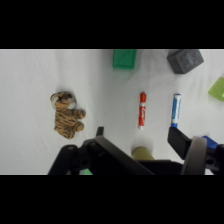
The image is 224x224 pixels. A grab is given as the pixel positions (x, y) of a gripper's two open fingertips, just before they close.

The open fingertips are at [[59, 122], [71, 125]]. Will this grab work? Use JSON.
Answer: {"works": false, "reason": "too_narrow"}

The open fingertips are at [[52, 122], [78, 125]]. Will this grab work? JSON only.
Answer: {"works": true}

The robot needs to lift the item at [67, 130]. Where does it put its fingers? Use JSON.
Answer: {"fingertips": [[53, 112], [81, 119]]}

